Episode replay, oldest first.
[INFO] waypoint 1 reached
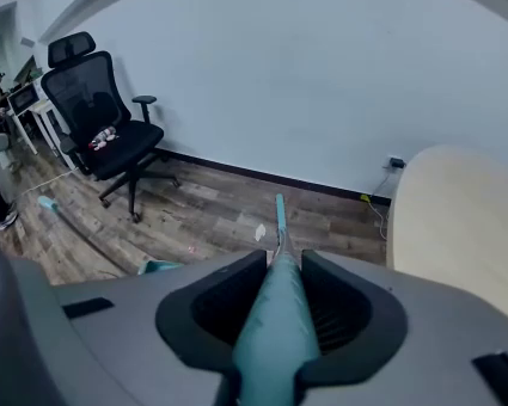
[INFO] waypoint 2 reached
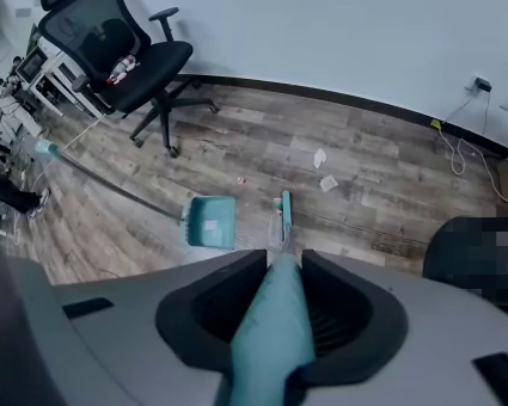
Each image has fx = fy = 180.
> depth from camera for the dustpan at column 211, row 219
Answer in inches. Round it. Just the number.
36
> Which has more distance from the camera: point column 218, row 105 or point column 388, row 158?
point column 218, row 105
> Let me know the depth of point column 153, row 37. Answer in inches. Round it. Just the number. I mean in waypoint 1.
30
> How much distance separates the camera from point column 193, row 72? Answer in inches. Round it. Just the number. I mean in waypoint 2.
46
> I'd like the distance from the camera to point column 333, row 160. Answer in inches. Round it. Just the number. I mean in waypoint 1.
39
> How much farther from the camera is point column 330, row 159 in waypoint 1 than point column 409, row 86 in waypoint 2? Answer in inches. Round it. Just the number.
17
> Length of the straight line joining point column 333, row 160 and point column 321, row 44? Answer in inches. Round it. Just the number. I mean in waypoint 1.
26
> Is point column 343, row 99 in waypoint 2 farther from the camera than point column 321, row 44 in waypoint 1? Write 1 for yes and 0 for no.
1
